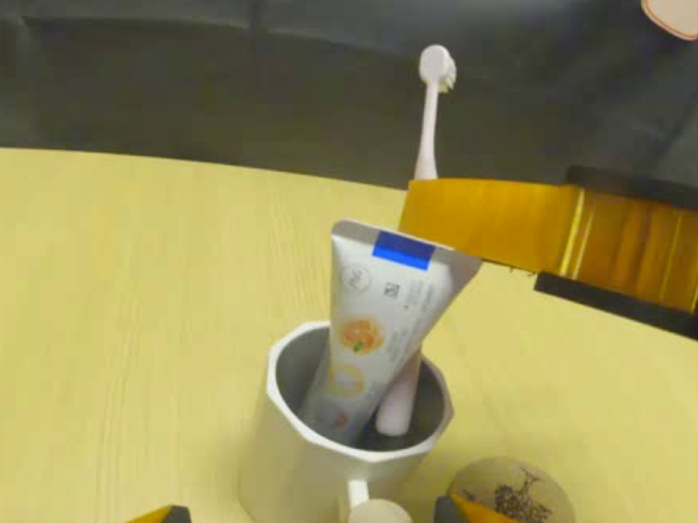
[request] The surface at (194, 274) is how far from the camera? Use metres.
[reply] approximately 0.388m
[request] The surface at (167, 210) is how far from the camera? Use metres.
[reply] approximately 0.464m
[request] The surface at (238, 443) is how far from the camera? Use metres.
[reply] approximately 0.264m
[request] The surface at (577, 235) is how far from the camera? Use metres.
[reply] approximately 0.126m
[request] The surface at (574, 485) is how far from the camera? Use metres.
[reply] approximately 0.299m
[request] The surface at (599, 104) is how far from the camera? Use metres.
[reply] approximately 0.675m
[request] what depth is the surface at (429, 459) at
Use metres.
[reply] approximately 0.293m
